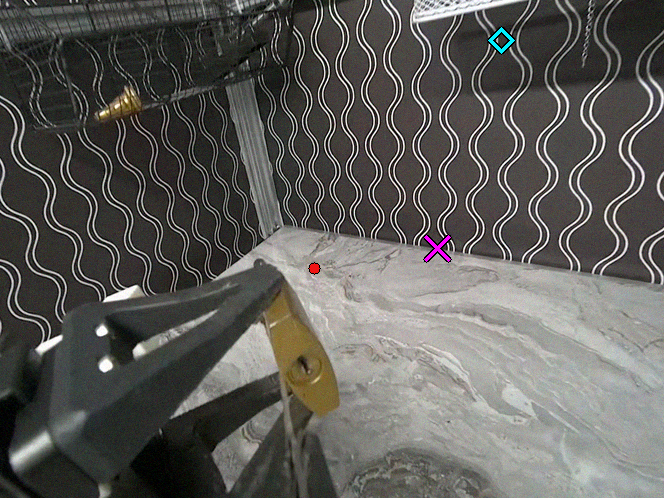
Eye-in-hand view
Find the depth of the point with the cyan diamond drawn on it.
roughly 18.7 inches
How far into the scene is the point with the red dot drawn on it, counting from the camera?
roughly 23.7 inches
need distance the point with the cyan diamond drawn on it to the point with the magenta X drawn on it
roughly 11.6 inches
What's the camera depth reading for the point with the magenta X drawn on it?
roughly 25.1 inches
